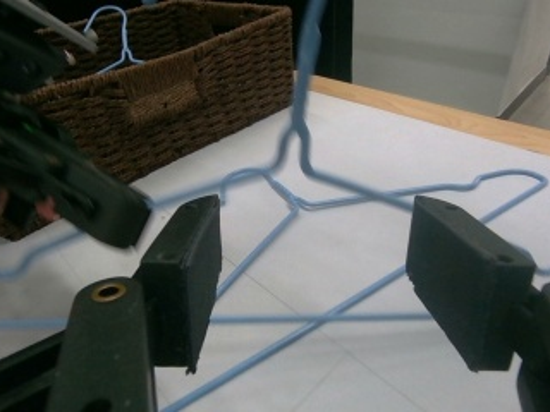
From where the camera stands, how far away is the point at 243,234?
315 millimetres

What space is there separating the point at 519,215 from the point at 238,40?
1.076ft

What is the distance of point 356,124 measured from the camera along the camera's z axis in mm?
451

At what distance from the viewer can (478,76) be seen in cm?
155.6

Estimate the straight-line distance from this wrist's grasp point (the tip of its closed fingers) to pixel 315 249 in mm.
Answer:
184

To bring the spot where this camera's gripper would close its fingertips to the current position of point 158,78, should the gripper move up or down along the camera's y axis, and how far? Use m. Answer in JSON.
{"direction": "up", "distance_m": 0.132}

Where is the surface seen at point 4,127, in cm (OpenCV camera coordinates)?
(-12.6, -3.6, 17.4)

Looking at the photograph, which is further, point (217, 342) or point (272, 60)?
point (272, 60)

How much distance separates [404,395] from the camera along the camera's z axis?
0.20 metres

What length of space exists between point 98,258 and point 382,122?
341 millimetres

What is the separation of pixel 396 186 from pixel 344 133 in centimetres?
11.9

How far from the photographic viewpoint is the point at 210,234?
0.290ft

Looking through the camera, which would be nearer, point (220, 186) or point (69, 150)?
point (69, 150)

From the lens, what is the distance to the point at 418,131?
0.42 m

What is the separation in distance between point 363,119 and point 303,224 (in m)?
0.21

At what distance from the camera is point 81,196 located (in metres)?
0.16

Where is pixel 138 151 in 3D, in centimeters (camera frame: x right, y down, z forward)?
(-14.1, -5.6, 38.9)

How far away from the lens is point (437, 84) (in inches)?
66.05

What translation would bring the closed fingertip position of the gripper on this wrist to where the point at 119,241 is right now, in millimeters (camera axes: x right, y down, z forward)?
(-77, 9, 48)

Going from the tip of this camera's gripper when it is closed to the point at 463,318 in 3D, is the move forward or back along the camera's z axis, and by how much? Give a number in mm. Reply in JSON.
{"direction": "back", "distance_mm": 36}

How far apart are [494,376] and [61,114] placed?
0.37m

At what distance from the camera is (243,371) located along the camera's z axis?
0.22 metres

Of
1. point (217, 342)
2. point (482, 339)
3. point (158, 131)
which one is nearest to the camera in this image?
point (482, 339)

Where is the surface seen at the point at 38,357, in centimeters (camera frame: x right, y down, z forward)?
(-3.9, 2.5, 6.3)

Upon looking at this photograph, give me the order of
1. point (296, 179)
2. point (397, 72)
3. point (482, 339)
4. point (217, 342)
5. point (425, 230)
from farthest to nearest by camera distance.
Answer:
point (397, 72)
point (296, 179)
point (217, 342)
point (425, 230)
point (482, 339)
